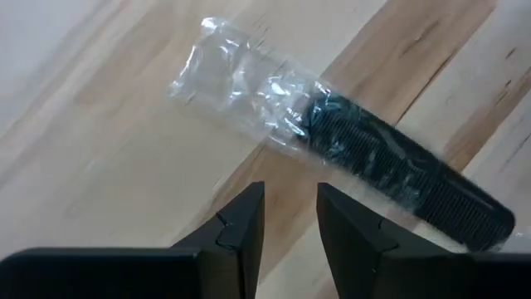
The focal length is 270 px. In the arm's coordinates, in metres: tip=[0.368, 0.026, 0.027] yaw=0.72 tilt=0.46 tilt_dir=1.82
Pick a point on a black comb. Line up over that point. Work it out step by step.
Black comb: at (398, 169)
Going straight down, the gripper lands at: (282, 195)
Gap right in the image ≈ 0.057 m
Gap up in the image ≈ 0.012 m
Image right, in the arm's axes = (cos(yaw), sin(yaw)) = (cos(0.72), sin(0.72)) = (0.752, 0.659)
Image up, in the arm's axes = (-sin(yaw), cos(yaw)) = (-0.659, 0.752)
Move = gap right * image right + gap up * image up = 0.057 * (0.752, 0.659) + 0.012 * (-0.659, 0.752) = (0.035, 0.047) m
Target = tip + move = (0.368, 0.026) + (0.035, 0.047) = (0.403, 0.073) m
Length of the move = sqrt(0.035^2 + 0.047^2) = 0.059 m
Lined up to begin with (within 0.02 m)? 0.059 >= 0.02, so no
